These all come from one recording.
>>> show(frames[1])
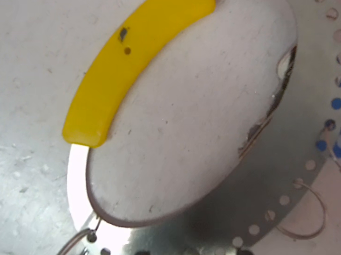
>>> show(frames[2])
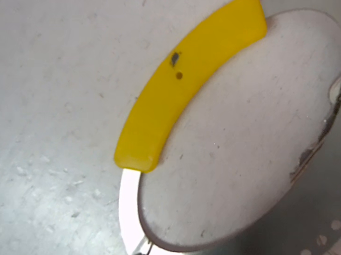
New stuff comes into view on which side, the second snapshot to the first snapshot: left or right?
right
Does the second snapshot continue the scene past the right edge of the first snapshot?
no
